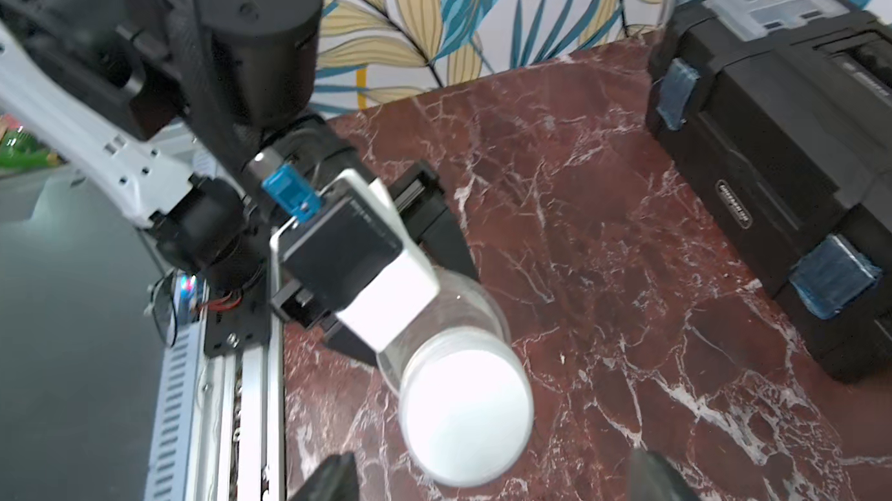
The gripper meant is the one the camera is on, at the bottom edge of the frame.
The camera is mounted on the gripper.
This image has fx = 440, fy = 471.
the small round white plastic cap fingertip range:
2.8 centimetres
